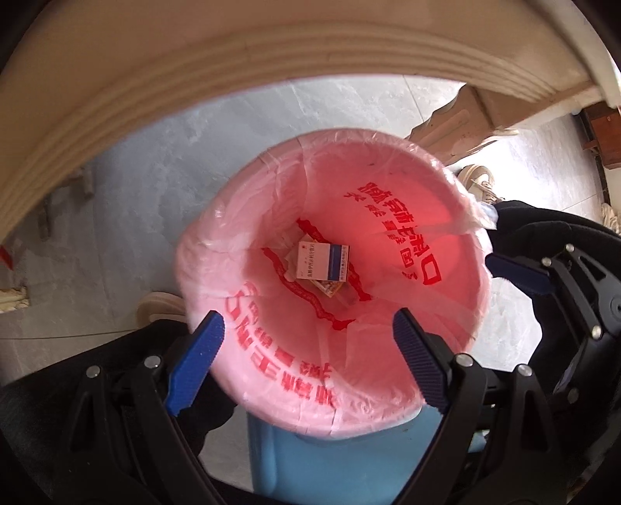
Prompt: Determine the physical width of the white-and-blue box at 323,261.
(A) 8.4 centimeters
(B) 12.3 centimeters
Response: (A)

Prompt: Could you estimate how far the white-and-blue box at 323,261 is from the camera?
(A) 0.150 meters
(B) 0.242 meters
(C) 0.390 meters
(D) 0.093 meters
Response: (C)

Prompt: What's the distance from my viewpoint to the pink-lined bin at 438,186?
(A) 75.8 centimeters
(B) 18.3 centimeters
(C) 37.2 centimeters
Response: (B)

